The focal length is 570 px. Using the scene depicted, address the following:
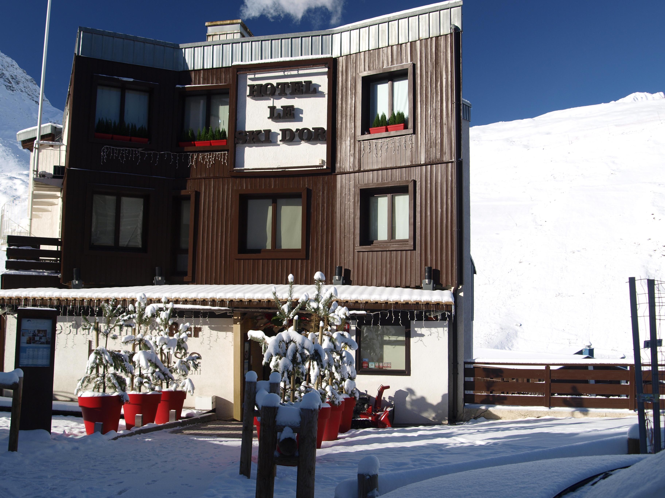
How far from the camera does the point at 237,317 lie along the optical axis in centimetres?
1382

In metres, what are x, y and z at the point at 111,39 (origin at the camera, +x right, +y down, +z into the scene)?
(-6.41, -6.09, 16.58)

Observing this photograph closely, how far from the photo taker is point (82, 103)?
16.1 m

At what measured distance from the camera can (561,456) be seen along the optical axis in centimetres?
645

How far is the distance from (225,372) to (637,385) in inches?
389

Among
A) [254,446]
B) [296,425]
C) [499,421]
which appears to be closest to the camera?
[296,425]

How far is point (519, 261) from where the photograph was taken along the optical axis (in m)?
44.0

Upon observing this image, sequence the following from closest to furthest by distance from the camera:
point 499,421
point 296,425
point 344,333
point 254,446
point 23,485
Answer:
point 296,425 < point 23,485 < point 254,446 < point 344,333 < point 499,421

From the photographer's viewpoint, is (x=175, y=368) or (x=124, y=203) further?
(x=124, y=203)

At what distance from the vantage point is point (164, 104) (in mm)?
16562

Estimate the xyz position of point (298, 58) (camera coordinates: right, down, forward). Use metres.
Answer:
(-0.97, -5.41, 16.19)

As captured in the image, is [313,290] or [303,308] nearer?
[303,308]

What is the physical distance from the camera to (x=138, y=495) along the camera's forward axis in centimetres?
645

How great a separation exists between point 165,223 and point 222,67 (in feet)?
15.9

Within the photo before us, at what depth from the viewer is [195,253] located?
15945 mm

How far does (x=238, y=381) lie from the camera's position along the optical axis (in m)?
13.7

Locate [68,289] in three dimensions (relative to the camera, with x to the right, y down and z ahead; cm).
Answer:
(-702, 108, 1521)

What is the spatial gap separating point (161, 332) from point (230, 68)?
827 cm

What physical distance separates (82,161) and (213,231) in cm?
414

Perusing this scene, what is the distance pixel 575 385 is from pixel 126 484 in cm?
1001

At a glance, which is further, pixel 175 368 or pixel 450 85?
pixel 450 85

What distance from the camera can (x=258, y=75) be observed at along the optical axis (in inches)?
642

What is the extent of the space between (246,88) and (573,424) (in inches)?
472
